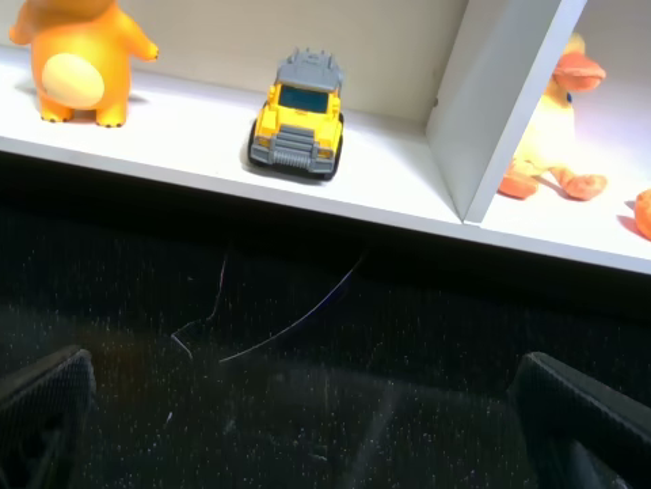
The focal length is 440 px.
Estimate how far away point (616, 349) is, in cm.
35.6
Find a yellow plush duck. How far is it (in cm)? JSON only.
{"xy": [547, 147], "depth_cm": 34.0}
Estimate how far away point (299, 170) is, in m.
0.304
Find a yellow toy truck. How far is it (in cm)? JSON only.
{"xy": [296, 135], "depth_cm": 28.2}
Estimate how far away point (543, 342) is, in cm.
34.8
